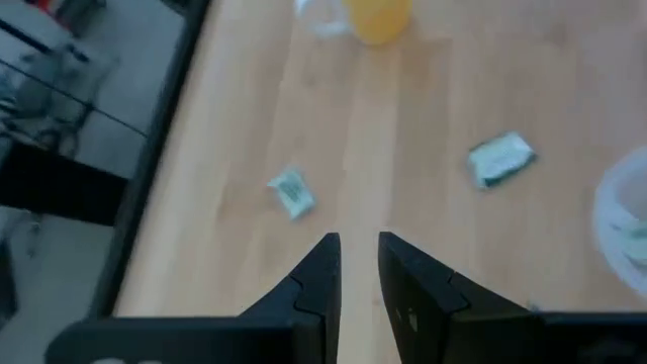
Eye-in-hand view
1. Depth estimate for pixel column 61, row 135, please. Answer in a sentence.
Along the camera's viewing axis, pixel column 61, row 135 is 2.25 m out.
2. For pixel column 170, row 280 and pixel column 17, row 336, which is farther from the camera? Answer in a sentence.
Checking pixel column 170, row 280 against pixel column 17, row 336, the farther from the camera turns out to be pixel column 17, row 336.
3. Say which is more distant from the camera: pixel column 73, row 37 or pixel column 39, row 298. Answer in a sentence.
Comparing pixel column 73, row 37 with pixel column 39, row 298, the object at greater depth is pixel column 73, row 37.
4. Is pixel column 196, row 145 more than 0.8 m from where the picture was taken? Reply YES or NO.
NO.
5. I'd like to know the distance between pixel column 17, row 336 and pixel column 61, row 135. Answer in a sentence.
Measured in 3D, the distance from pixel column 17, row 336 to pixel column 61, row 135 is 1.27 m.
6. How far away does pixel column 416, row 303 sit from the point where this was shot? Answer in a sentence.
By my estimate, pixel column 416, row 303 is 0.07 m from the camera.
